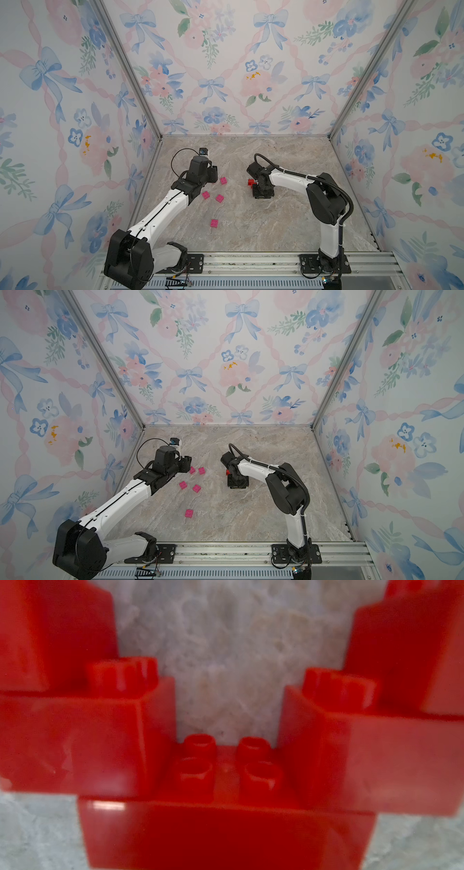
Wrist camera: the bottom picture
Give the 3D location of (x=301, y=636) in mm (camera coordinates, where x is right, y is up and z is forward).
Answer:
(20, 23, 70)

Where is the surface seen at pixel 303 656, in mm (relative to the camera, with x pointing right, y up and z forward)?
(21, 19, 71)

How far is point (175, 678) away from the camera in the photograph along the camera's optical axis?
7.2 cm

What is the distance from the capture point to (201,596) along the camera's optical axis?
67 millimetres

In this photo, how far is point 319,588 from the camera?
6.7 centimetres

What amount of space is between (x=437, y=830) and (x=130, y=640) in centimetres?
12.6

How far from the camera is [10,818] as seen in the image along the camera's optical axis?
0.086 m

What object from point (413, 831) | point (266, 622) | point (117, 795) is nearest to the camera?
point (117, 795)

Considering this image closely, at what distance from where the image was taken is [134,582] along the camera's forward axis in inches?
2.57

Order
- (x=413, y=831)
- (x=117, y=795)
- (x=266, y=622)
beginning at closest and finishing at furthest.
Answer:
(x=117, y=795) → (x=266, y=622) → (x=413, y=831)

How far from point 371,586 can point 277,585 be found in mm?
25

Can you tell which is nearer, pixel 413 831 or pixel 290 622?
pixel 290 622

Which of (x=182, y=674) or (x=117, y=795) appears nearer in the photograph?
(x=117, y=795)

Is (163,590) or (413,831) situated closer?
(163,590)

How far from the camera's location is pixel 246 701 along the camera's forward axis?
7.5 centimetres

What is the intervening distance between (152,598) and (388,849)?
119 mm

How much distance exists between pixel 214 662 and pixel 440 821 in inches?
3.96

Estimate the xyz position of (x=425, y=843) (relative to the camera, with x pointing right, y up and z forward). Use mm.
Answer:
(76, -44, 92)

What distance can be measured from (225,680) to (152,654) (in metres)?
0.023

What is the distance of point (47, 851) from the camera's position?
0.091 m

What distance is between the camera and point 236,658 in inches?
2.80

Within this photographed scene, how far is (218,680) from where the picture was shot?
73 millimetres

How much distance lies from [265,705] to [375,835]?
66mm
